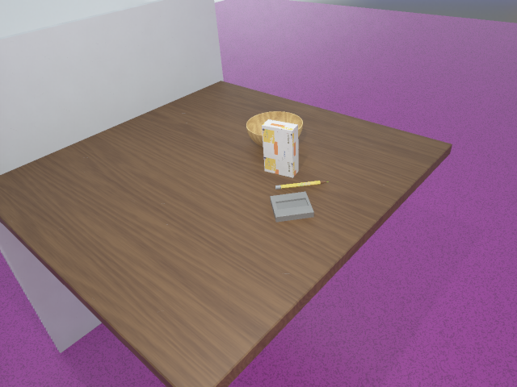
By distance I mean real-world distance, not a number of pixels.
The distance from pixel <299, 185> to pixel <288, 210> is 100 mm.
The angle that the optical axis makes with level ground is 35 deg.
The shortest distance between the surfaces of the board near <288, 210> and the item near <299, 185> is 35 mm.
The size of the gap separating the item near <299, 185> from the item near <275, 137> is 32 mm.
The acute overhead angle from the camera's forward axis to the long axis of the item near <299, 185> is 86 deg.
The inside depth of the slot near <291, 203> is 4 mm.
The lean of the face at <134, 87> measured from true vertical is 0 deg.
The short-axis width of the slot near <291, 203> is 26 mm.
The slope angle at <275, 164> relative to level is 90 deg.
